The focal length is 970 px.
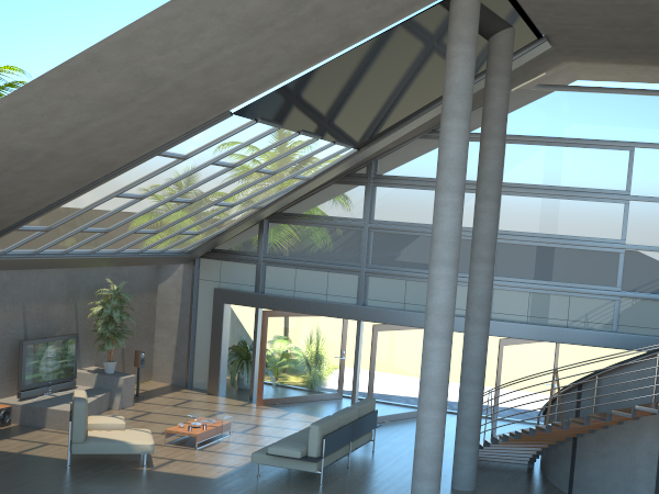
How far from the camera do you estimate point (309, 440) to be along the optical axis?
1429cm

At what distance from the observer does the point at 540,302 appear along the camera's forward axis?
59.1 ft

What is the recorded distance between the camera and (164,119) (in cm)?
1256

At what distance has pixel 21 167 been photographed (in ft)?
40.3

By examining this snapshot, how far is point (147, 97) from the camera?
1164 centimetres

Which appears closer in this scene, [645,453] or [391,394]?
[645,453]

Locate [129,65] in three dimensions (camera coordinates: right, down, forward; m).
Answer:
(-2.08, -1.89, 10.58)

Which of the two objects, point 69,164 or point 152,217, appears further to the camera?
point 152,217

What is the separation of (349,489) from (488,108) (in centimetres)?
597

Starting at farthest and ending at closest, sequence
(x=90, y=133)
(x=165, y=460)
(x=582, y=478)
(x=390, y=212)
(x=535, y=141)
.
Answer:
1. (x=390, y=212)
2. (x=535, y=141)
3. (x=165, y=460)
4. (x=582, y=478)
5. (x=90, y=133)

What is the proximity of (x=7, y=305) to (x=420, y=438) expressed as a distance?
8613 millimetres

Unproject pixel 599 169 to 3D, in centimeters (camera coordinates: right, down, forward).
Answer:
(496, -143, 1767)

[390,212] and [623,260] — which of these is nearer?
[623,260]

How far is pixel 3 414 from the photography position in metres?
16.9

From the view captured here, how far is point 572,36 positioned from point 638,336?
18.2 feet

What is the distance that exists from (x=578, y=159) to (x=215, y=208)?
6698mm

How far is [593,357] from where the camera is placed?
31.8 metres

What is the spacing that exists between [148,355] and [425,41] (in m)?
11.3

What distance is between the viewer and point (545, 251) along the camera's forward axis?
17990mm

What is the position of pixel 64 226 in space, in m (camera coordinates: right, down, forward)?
(-4.02, -0.29, 15.36)

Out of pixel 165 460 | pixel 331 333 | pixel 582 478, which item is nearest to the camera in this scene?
pixel 582 478

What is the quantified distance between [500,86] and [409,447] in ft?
21.8

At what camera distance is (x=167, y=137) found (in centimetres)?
1331
